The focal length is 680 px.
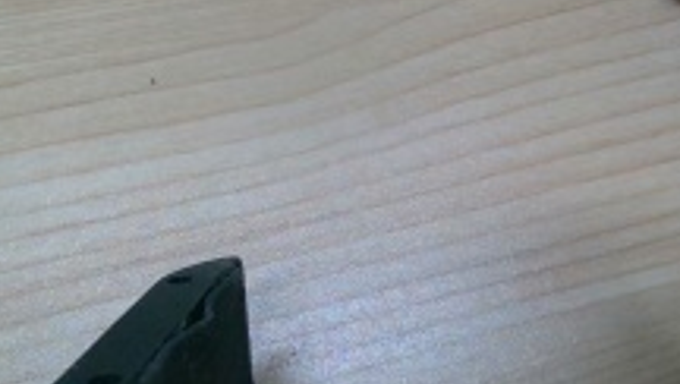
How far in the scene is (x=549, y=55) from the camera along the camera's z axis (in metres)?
0.140

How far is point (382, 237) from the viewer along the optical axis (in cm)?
11.8

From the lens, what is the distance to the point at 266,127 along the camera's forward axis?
0.439 feet

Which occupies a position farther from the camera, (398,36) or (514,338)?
(398,36)

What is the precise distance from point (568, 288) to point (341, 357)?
39 mm

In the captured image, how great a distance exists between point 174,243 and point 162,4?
0.062 m

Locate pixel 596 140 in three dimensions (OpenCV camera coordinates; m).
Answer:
(0.049, -0.010, 0.127)

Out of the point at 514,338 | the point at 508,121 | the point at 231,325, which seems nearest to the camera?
the point at 231,325

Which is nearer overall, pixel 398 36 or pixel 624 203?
pixel 624 203

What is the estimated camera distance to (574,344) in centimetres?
10.3

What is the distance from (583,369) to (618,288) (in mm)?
16

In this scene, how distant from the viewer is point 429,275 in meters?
0.113

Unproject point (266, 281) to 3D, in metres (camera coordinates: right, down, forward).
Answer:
(-0.012, 0.015, 0.114)

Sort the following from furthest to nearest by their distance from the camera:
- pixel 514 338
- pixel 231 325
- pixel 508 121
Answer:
1. pixel 508 121
2. pixel 514 338
3. pixel 231 325

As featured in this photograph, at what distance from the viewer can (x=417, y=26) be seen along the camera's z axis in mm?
147

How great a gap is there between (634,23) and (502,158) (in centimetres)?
4.8

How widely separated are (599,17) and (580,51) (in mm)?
12

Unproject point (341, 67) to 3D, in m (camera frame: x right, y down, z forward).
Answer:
(0.001, -0.025, 0.142)

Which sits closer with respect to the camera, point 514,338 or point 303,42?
point 514,338

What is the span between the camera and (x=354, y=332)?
108 millimetres

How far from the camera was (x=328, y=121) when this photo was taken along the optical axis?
0.134 m

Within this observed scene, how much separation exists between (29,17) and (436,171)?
9.5 centimetres

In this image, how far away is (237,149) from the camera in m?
0.131
